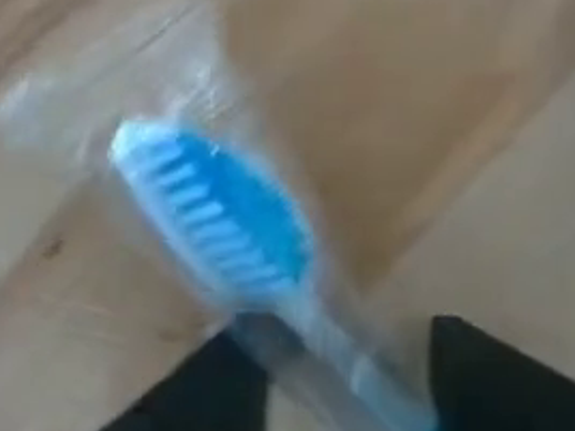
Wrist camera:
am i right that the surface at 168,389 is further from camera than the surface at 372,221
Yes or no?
no
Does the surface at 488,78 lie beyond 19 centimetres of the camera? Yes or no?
no
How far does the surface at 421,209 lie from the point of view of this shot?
11 centimetres
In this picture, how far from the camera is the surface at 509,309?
11 centimetres
